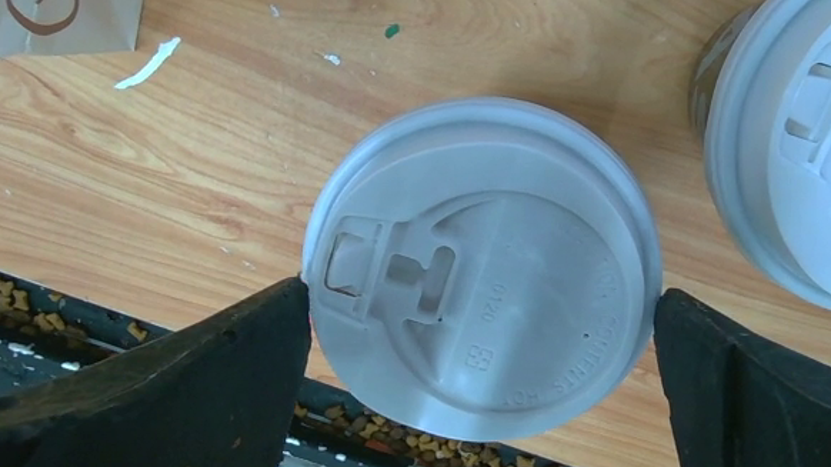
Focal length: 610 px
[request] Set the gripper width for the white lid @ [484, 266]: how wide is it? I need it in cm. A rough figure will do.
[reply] 8 cm
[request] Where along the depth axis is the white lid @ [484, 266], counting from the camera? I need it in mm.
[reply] 141 mm
